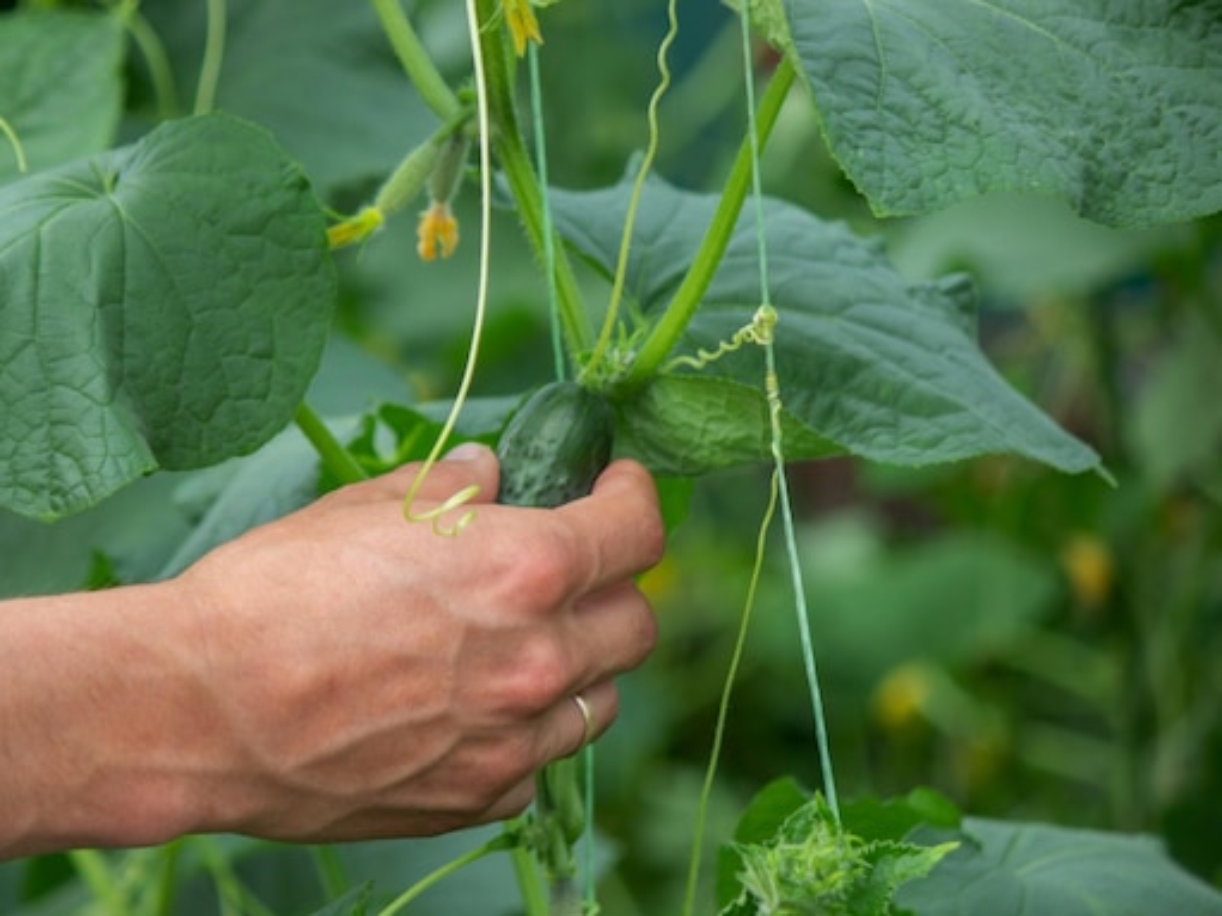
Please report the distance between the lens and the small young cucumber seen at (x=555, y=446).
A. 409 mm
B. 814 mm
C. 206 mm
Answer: B.
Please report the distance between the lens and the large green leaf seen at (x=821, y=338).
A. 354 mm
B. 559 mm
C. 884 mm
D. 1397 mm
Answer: C.
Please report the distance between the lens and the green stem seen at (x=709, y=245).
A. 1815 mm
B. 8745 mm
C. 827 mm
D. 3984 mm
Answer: C.
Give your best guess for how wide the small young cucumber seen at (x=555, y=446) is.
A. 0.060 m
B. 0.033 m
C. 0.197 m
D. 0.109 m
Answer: B.
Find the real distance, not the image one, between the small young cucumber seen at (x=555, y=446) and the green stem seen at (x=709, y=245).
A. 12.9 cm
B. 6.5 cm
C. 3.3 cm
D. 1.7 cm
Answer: B.
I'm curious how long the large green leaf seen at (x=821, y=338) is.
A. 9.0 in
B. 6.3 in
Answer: B.
